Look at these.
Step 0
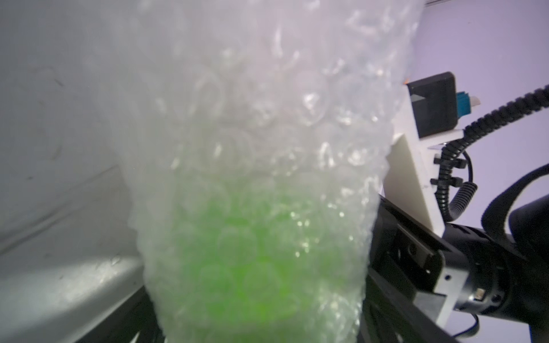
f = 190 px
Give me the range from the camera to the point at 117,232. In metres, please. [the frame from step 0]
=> About 0.081 m.
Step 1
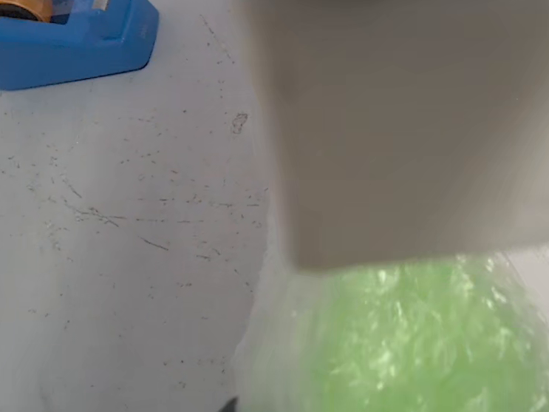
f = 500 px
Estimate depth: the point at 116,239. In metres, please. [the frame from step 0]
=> About 0.081 m.
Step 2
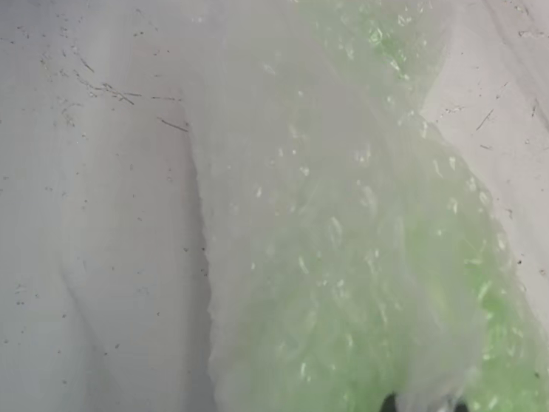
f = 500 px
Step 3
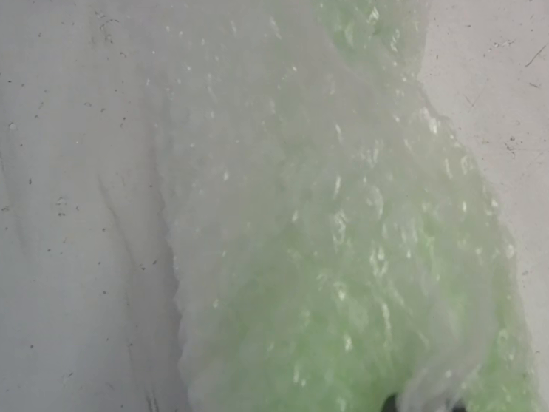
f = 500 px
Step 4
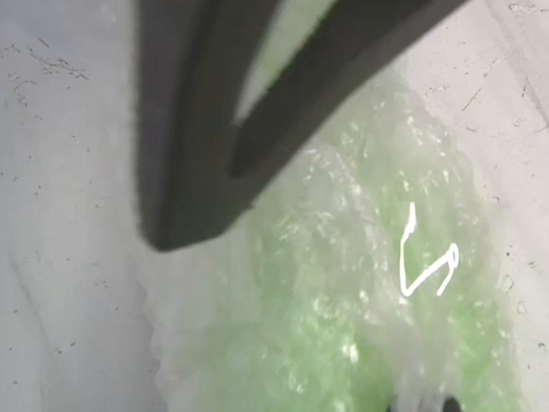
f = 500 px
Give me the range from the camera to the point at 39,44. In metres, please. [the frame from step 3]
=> About 0.319 m.
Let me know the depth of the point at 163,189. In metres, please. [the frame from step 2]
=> About 0.283 m.
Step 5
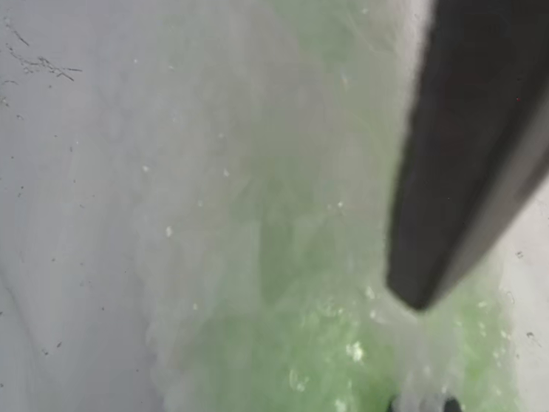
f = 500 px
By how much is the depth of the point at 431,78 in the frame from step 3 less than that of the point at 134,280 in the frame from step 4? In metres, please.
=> 0.037 m.
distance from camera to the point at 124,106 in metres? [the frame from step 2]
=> About 0.306 m.
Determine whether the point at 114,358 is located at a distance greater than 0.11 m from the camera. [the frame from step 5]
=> Yes.
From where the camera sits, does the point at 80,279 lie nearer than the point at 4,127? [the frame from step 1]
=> Yes.
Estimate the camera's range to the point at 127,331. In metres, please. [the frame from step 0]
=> About 0.065 m.
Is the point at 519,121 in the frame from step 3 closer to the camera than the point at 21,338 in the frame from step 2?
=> Yes.
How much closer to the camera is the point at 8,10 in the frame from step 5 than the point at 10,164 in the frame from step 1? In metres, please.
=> 0.083 m.
